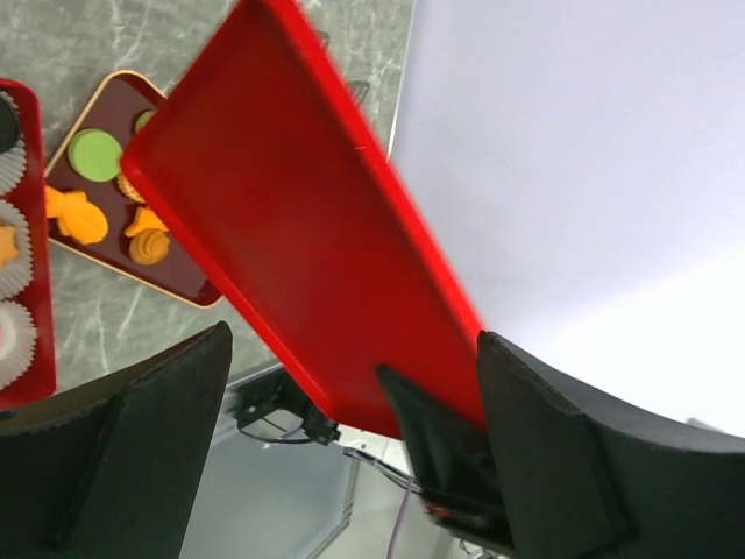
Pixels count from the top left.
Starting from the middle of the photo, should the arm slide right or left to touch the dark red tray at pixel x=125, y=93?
left

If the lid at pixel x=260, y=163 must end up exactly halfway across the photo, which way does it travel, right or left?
right

